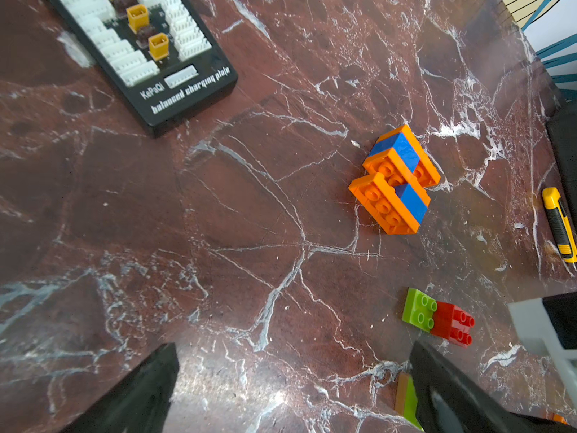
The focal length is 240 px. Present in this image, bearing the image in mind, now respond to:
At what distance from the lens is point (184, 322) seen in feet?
0.501

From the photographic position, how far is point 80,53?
14.0 cm

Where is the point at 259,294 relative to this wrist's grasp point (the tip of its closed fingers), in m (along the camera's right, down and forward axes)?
(-0.023, 0.003, 0.081)

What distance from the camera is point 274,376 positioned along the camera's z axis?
176mm

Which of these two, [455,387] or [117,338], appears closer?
[455,387]

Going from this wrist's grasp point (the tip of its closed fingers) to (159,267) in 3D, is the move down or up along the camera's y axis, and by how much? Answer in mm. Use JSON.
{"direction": "up", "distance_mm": 21}

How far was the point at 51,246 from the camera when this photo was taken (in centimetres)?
12.8

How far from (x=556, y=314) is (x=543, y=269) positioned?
35.4 cm

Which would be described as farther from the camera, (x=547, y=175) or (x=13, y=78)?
(x=547, y=175)

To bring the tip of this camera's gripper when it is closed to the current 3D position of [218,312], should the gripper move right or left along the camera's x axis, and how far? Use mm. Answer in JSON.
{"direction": "left", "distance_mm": 48}

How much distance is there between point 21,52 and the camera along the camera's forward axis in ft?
0.422

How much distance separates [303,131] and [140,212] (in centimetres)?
13.3

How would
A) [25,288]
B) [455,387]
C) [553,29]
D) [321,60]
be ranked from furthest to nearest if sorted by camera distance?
[553,29] > [321,60] > [25,288] > [455,387]

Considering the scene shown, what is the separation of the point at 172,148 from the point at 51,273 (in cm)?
8.9

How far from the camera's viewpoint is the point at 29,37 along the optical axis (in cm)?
13.0

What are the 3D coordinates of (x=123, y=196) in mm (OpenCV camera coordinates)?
(-97, -11, 144)

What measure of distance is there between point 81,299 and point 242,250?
3.56 inches

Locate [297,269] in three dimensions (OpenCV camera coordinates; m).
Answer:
(0.007, 0.039, 0.191)

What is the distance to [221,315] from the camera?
0.163 m

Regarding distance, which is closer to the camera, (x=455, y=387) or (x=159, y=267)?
(x=455, y=387)

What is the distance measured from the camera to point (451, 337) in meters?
0.228

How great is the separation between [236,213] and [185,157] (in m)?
0.048

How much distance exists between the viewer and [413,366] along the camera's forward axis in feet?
0.300

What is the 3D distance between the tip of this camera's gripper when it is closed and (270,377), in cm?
9.9

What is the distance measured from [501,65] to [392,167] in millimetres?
358

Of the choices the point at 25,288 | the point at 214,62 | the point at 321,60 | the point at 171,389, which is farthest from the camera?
the point at 321,60

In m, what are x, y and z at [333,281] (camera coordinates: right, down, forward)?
(0.039, 0.052, 0.206)
